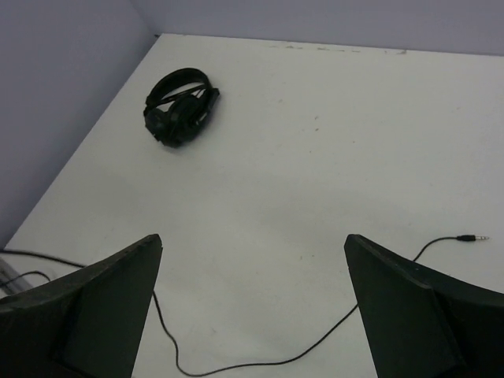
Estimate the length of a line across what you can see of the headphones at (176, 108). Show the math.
Actual size ≈ 17.1 cm
Edge pixels: (151, 134), (207, 78)
Size in the image = sqrt((207 - 151)^2 + (134 - 78)^2) = 79 px
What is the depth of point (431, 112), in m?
0.494
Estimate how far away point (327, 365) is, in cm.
38.8
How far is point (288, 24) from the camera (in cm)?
64.9
